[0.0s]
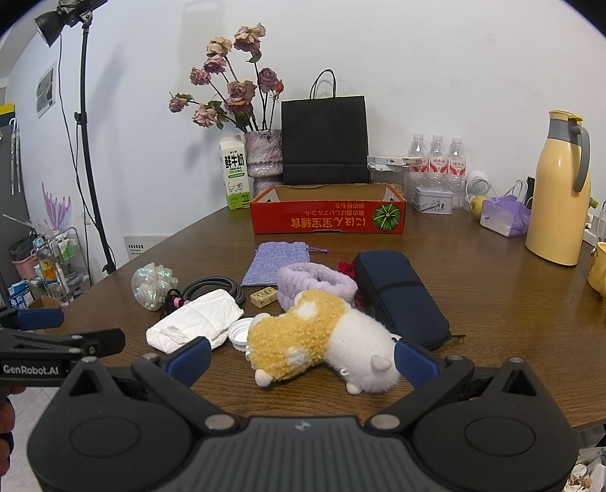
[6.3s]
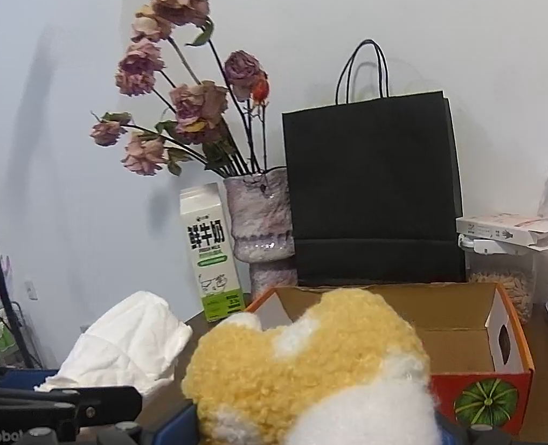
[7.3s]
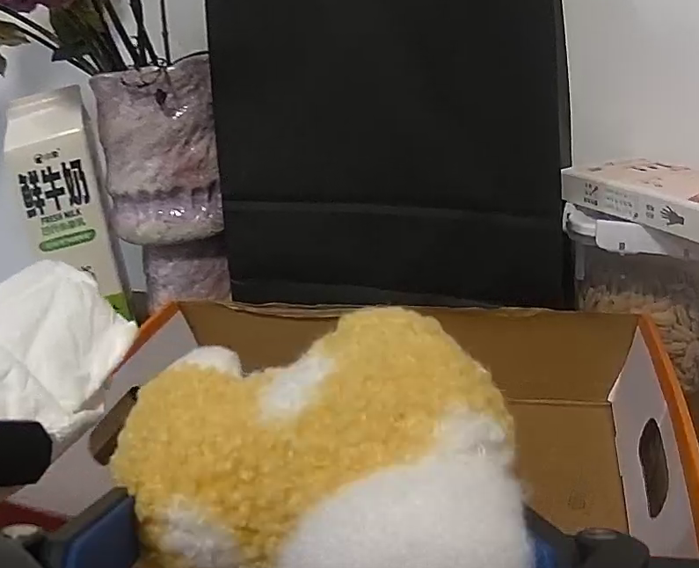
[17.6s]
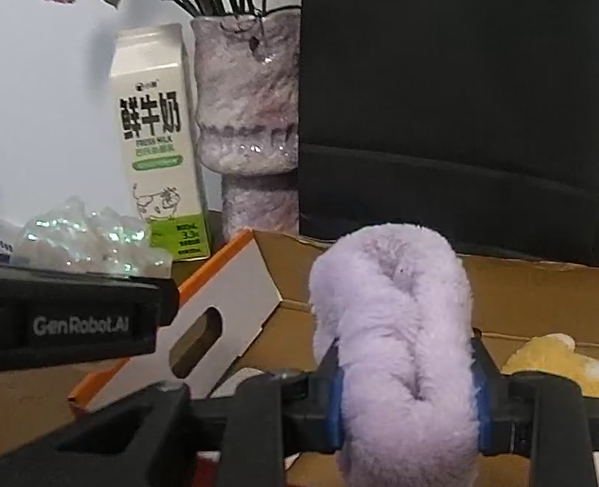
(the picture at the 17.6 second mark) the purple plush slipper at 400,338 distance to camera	11.7 centimetres
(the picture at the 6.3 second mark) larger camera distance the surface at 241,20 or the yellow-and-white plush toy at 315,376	the surface at 241,20
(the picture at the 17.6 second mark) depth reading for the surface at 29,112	89.8 centimetres
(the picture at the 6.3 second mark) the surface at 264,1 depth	68.5 centimetres
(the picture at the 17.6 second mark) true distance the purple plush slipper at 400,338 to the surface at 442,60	30.7 centimetres
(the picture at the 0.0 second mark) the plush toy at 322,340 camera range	23.0 centimetres
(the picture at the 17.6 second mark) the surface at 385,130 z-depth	41.8 centimetres
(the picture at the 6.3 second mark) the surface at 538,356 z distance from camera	38.7 centimetres
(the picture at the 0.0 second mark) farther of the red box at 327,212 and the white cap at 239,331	the red box
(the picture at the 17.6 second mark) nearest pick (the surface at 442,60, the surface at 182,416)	the surface at 182,416
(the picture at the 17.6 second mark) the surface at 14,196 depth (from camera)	104.7 centimetres
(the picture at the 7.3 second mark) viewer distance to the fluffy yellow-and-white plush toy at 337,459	11.2 centimetres
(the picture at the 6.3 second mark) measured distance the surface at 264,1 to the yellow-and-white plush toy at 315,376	74.6 centimetres
